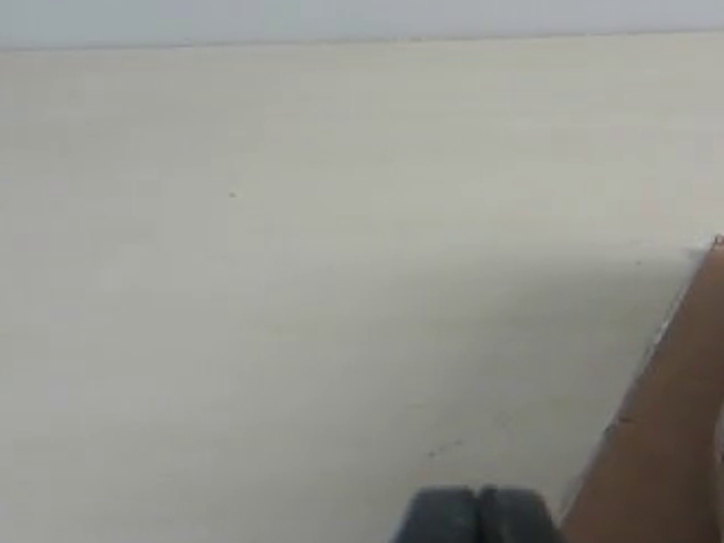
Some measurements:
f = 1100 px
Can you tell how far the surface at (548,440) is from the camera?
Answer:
Estimated at 382 mm.
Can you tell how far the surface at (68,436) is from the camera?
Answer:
Estimated at 409 mm.
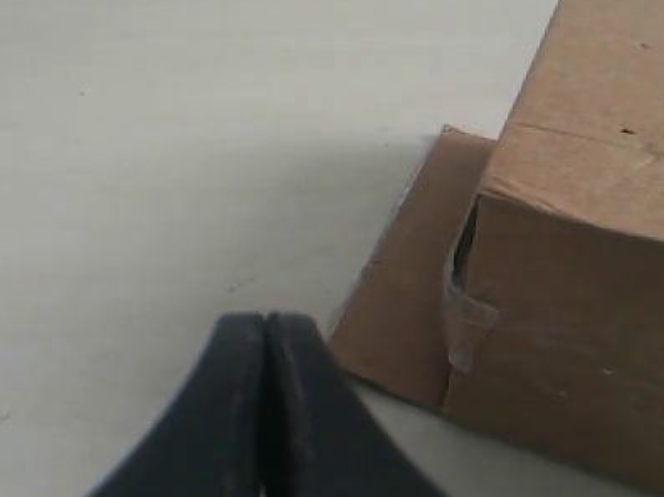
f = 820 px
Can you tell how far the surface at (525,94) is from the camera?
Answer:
Estimated at 315 mm.
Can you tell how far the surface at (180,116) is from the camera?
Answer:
Estimated at 492 mm.
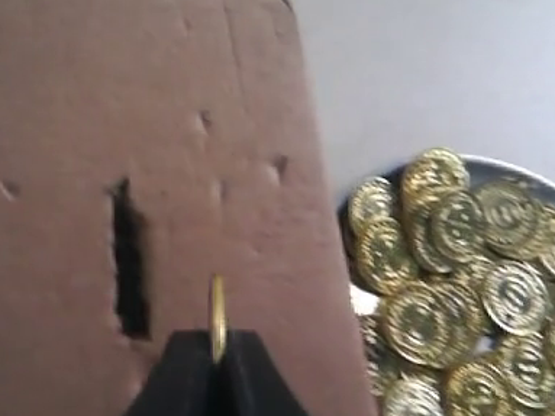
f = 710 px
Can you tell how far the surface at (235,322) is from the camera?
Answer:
Estimated at 198 mm.
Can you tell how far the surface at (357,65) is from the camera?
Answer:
Estimated at 378 mm.
